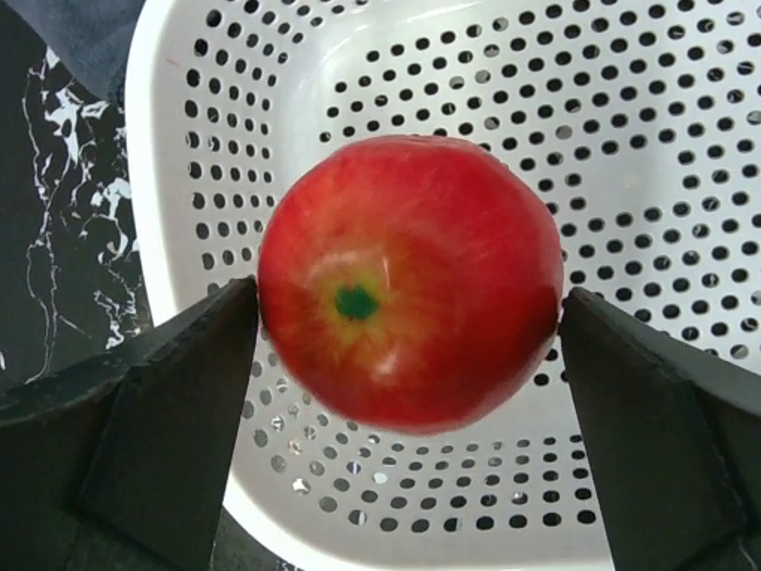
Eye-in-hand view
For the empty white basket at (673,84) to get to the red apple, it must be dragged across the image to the left.
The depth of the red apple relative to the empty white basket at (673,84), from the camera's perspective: closer.
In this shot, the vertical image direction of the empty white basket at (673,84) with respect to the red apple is up.
